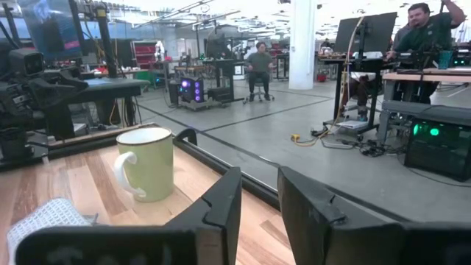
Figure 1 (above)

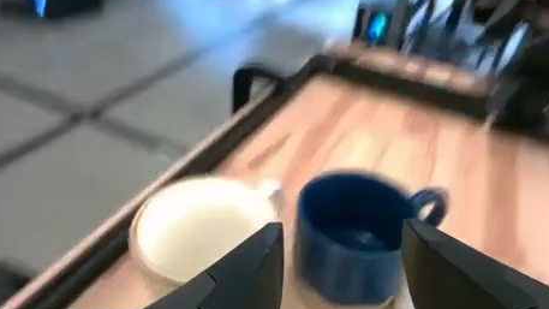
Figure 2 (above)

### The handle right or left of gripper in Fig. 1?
Left

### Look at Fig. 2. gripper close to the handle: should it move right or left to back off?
Left

